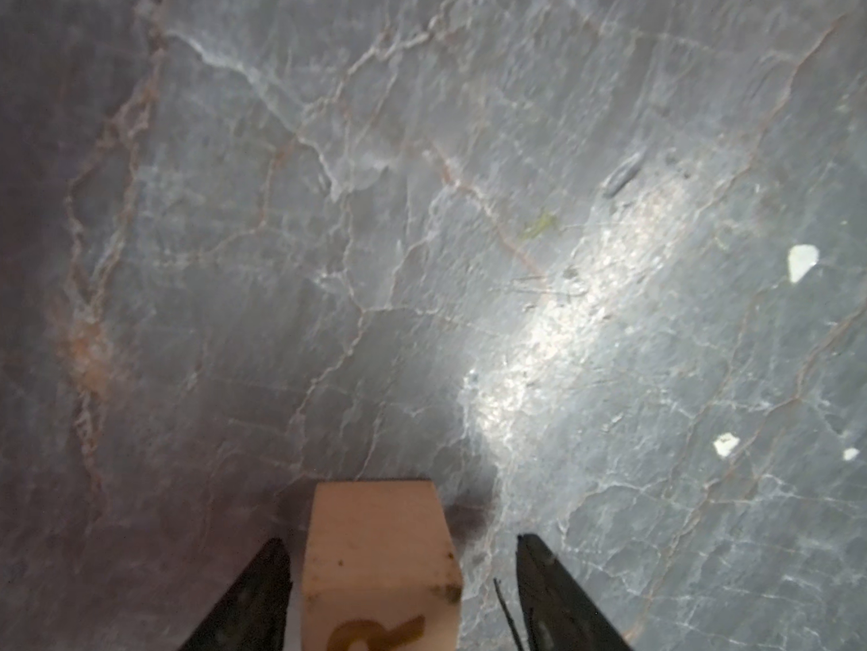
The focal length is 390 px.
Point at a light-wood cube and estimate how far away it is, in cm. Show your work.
Location: (382, 582)
Opposite edges: (302, 582), (462, 582)
Size in the image = 462 - 302 = 160 px
True size ≈ 3.0 cm
Distance = focal length · true size / size in the image = 390 · 3.0 / 160 = 7.3 cm
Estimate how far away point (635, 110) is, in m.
0.084
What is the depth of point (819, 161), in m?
0.093
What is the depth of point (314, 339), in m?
0.088
